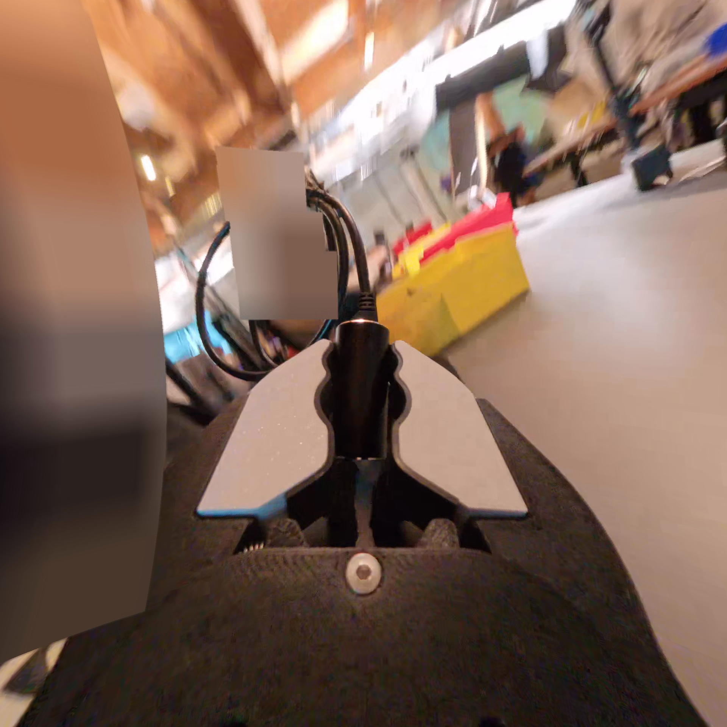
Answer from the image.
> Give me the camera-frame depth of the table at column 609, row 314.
12.3 inches
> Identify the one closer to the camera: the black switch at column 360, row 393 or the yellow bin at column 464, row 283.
the black switch
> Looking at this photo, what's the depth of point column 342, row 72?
169.8 inches
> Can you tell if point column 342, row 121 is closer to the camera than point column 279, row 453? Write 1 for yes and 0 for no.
0
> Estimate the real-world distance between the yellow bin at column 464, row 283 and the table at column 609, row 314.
7.7 inches
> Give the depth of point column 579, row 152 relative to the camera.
89.3 inches
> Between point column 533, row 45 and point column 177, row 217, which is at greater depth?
point column 177, row 217
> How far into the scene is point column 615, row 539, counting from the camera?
6.2 inches
